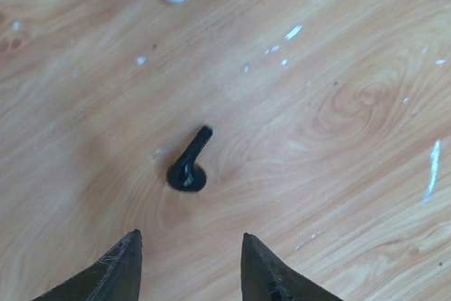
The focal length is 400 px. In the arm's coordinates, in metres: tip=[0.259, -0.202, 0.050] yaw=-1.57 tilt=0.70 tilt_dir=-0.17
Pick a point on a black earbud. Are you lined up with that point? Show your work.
Black earbud: pixel (186, 176)
Going straight down, the gripper lands at: (178, 215)
Gap right in the image ≈ 0.003 m
Gap up in the image ≈ 0.020 m
Image right, in the arm's axes = (cos(yaw), sin(yaw)) = (cos(-1.57), sin(-1.57)) = (0.001, -1.000)
Image up, in the arm's axes = (-sin(yaw), cos(yaw)) = (1.000, 0.001)
Move = gap right × image right + gap up × image up = 0.003 × (0.001, -1.000) + 0.020 × (1.000, 0.001) = (0.020, -0.003) m
Target = tip + move = (0.259, -0.202) + (0.020, -0.003) = (0.279, -0.205) m
Distance to move = √(0.020² + (-0.003)²) = 0.02022 m
Lined up (within 0.02 m)? 0.02022 ≥ 0.02, so no
